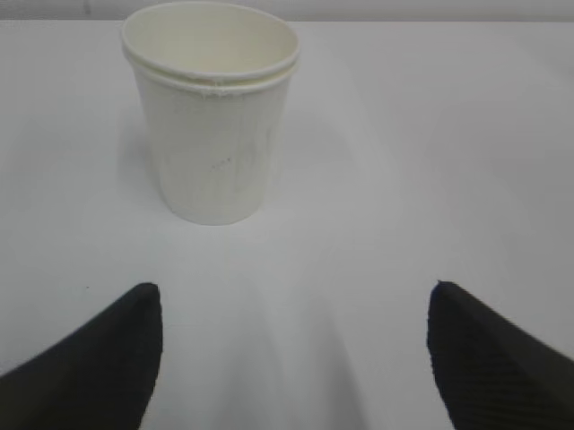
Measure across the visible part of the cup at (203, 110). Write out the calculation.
Actual size: about 6.3 cm
Opposite edges: (146, 126), (287, 89)
Apparent size = sqrt((287 - 146)^2 + (126 - 89)^2) = 146 px
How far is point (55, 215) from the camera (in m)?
0.210
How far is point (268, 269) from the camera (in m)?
0.198
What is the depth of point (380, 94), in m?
0.334
